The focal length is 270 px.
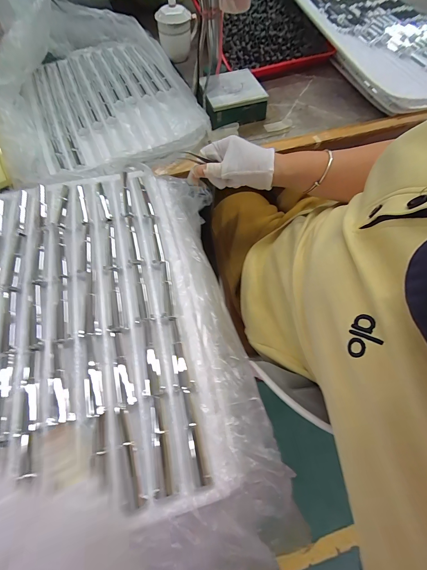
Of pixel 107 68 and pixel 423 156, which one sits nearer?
pixel 423 156

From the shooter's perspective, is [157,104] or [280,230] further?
[157,104]

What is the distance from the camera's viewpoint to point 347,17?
2.197ft

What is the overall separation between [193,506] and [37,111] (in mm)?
697

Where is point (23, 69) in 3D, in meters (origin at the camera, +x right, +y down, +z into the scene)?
(-0.375, -0.424, 0.492)

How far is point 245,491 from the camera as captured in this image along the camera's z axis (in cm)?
27.0

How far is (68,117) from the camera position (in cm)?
54.1

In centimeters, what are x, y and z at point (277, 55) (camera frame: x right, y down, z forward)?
(16.1, -58.0, 64.3)

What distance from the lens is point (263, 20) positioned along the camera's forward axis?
0.638 meters

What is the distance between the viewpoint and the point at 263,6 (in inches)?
25.49

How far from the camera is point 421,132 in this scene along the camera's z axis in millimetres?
226

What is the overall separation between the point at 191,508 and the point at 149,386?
4.13 inches

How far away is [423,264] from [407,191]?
7.5cm

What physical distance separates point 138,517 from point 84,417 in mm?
93

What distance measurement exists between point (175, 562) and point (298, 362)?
228 millimetres

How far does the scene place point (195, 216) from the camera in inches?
17.73

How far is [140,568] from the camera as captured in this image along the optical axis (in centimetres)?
17.8

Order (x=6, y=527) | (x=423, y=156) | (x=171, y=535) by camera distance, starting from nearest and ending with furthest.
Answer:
(x=6, y=527) → (x=423, y=156) → (x=171, y=535)

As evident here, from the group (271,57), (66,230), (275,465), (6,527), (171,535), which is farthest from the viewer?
(271,57)

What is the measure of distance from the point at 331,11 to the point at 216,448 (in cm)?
100.6

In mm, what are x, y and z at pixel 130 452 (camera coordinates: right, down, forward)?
(-76, 149, 263)

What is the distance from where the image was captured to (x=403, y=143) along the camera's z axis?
24.3cm

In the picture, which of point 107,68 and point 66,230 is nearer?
point 66,230
